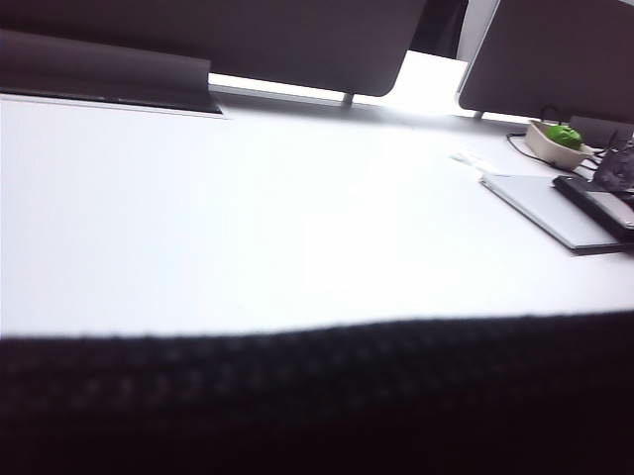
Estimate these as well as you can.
Question: I need the depth offset of point (553, 54) relative to point (51, 278), please. [centimetres]
Answer: 48.8 centimeters.

Question: What depth would a depth sensor at the camera report for point (367, 234)? [centimetres]
Answer: 42.5 centimeters.

Question: distance from camera to point (390, 238)? [centimetres]
Answer: 42.8 centimeters.

Question: At what distance from the camera does point (18, 159) appear? [centimetres]
Answer: 37.6 centimeters.

Question: How far does the camera sit from point (233, 157)? [centimetres]
Answer: 48.0 centimeters.

Question: What distance separates point (390, 238) from point (233, 157)? [centimetres]
Answer: 19.0 centimeters.

Question: Depth to point (286, 186), please. [centimetres]
Answer: 45.8 centimeters.

Question: dist point (367, 234) to point (18, 159)? [centimetres]
Answer: 30.6 centimeters.

